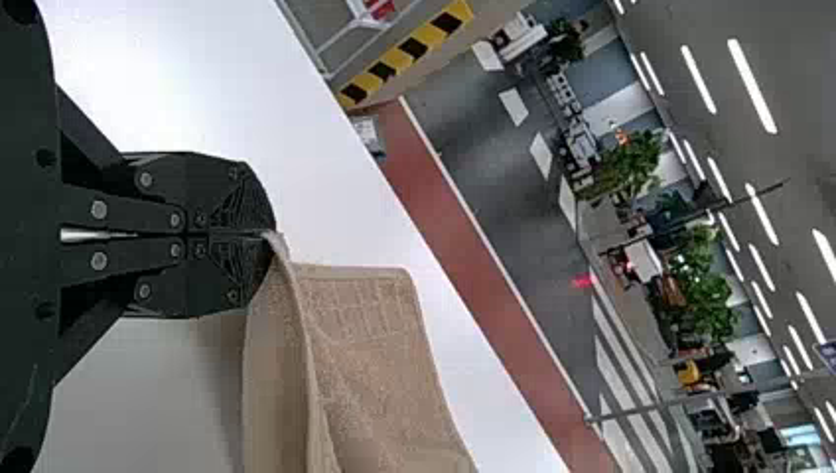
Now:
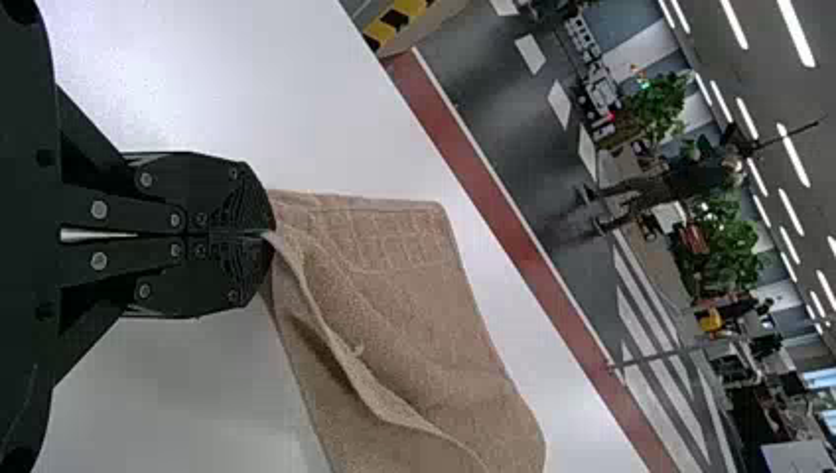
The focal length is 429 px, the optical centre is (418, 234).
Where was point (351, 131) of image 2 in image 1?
[318, 196]
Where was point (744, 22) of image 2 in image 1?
[711, 89]
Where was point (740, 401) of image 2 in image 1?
[720, 457]
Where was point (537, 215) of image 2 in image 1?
[514, 260]
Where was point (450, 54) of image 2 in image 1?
[435, 104]
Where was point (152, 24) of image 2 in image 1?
[118, 94]
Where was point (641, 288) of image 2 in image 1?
[620, 339]
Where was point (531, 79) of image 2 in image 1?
[514, 130]
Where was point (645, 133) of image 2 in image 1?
[623, 186]
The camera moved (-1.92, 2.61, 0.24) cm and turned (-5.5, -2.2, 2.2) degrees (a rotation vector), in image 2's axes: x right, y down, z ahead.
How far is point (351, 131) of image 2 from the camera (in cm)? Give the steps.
In image 1: (318, 196)
Lens distortion: small
Corrected for the turn = (318, 196) rotated by (5.5, 2.2, -2.2) degrees = (332, 158)
Disparity in y = 158 - 131 = 27 px
Pixels from centre = 158 - 234 = -76 px
Depth = (focal length × move down - pixels from centre × move ahead) / disparity = (429 × 2.61 - (-76) × 0.24) / 27 = (1119.69 - (-18.24)) / 27 = 1137.93 / 27 = 42.1 cm
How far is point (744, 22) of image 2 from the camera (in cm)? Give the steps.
In image 1: (711, 89)
Lens distortion: small
Corrected for the turn = (711, 89) rotated by (5.5, 2.2, -2.2) degrees = (741, 24)
Disparity in x = 741 - 744 = -3 px, too small to triangulate
Estimated depth ≈ 593.6 cm
